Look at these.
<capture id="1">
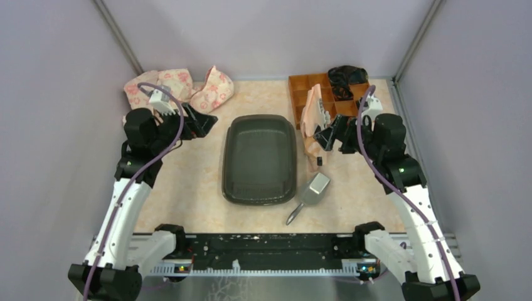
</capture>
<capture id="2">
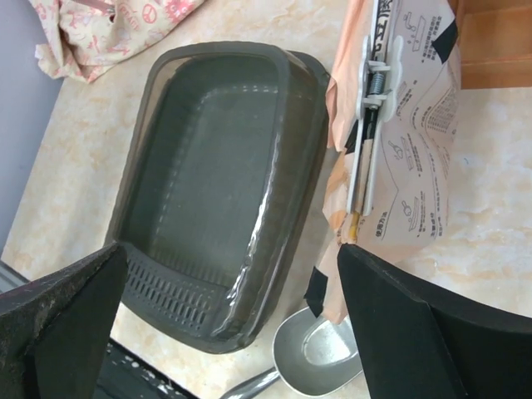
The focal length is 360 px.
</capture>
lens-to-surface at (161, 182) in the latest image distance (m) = 0.528
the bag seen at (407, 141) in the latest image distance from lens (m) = 0.269
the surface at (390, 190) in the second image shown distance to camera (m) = 0.248
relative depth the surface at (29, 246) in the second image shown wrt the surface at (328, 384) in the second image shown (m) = 0.322
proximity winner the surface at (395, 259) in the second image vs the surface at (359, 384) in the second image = surface at (395, 259) in the second image
